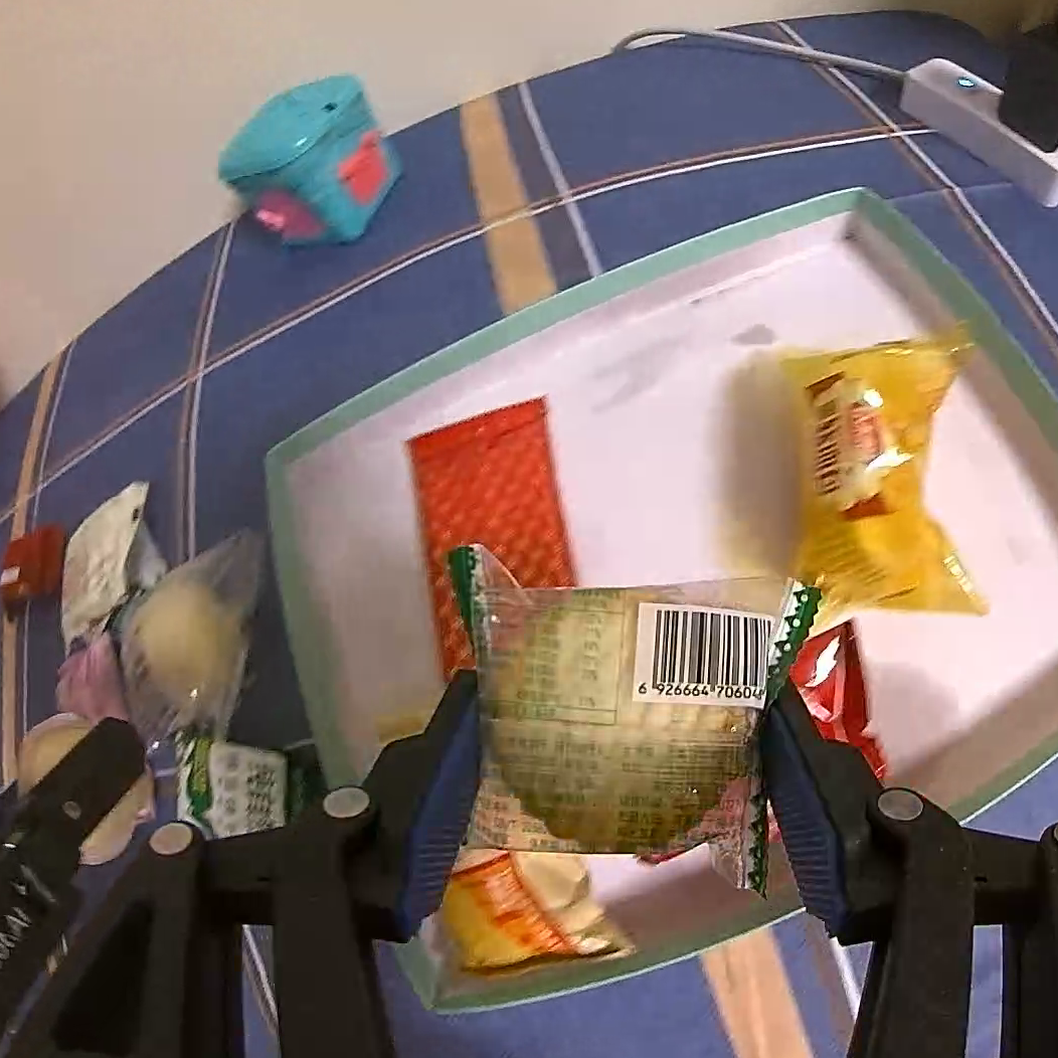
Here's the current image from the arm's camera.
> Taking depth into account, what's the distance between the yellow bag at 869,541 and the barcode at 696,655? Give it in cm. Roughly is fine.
9 cm
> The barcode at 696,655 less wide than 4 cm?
Yes
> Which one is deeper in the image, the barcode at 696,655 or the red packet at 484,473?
The red packet
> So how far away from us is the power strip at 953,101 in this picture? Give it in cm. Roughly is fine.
26 cm
